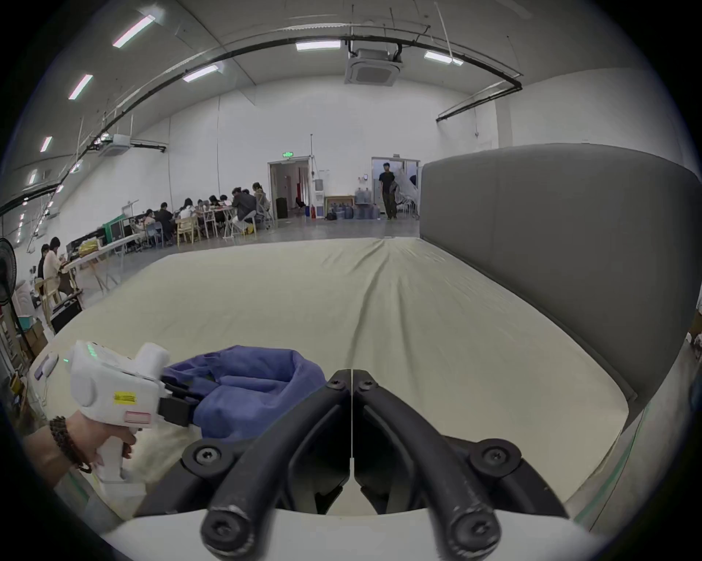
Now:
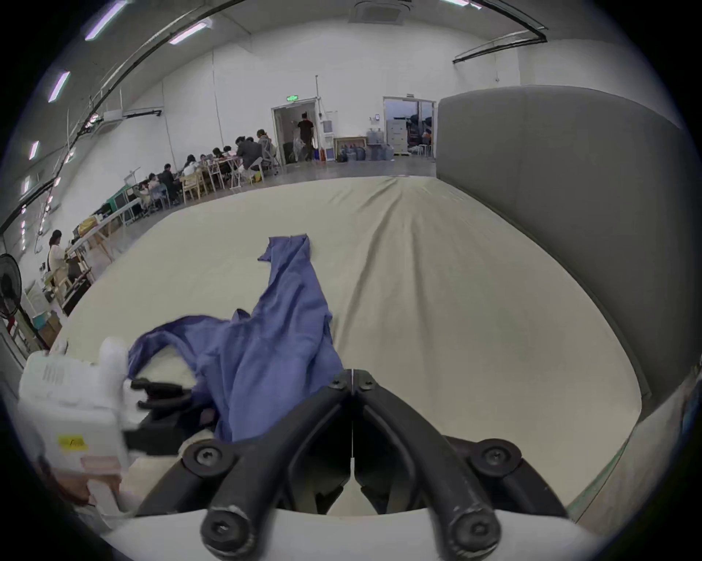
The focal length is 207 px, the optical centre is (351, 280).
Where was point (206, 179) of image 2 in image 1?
[200, 225]
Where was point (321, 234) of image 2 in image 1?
[317, 293]
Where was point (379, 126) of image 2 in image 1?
[367, 186]
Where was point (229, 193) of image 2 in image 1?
[222, 242]
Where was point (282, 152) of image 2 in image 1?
[274, 207]
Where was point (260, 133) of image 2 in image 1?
[256, 186]
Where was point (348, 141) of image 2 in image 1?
[338, 200]
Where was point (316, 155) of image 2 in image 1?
[307, 212]
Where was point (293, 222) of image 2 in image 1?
[289, 279]
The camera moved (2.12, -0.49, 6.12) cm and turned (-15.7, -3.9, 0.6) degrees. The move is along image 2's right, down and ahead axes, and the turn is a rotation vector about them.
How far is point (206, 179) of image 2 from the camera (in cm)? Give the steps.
Same point in image 1: (200, 225)
Lens distortion: too large to triangulate
Depth ≈ 415.7 cm
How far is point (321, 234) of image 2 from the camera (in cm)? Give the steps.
Same point in image 1: (317, 293)
Lens distortion: small
With the camera's turn undone = (317, 293) rotated by (15.7, 3.9, -0.6) degrees = (331, 236)
Parallax in x = 331 − 321 = 10 px
Pixels from centre = 331 − 351 = -20 px
Depth = (focal length × move right − pixels from centre × move ahead) / parallax = (207 × 2.12 − (-20) × 6.12) / 10 = (438.84 − (-122.4)) / 10 = 561.24 / 10 = 56.1 cm
